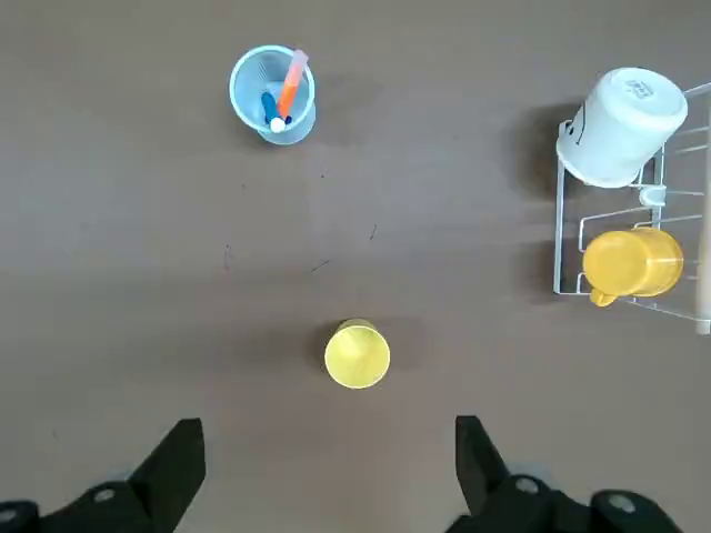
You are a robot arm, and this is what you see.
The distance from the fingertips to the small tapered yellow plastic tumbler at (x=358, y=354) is 37.8 cm.
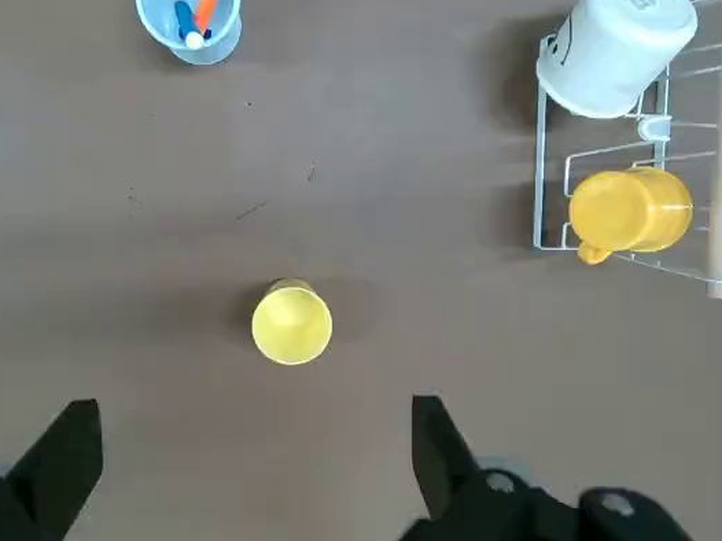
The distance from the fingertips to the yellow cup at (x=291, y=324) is 38.2 cm.
